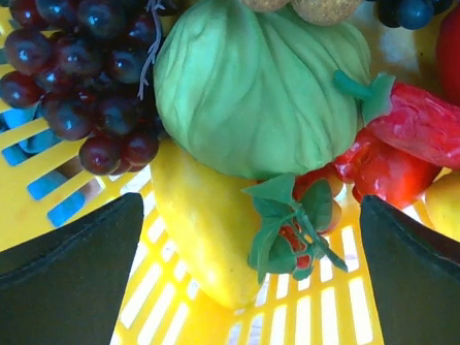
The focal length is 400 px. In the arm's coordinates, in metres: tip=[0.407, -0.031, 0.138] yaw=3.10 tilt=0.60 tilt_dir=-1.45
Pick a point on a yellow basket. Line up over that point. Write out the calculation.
Yellow basket: pixel (322, 340)
Going straight down, the gripper lands at: (259, 180)
Error right in the picture ≈ 0.029 m
Error up in the picture ≈ -0.079 m
Picture right, in the arm's axes = (cos(yaw), sin(yaw)) = (cos(3.10), sin(3.10)) = (-0.999, 0.042)
Picture up, in the arm's axes = (-sin(yaw), cos(yaw)) = (-0.042, -0.999)
Move = error right × picture right + error up × picture up = 0.029 × (-0.999, 0.042) + (-0.079) × (-0.042, -0.999) = (-0.026, 0.080) m
Goal = tip + move = (0.407, -0.031) + (-0.026, 0.080) = (0.381, 0.049) m
Distance to move = √((-0.026)² + 0.080²) = 0.084 m
Lined up already (within 0.02 m)? 0.084 ≥ 0.02, so no
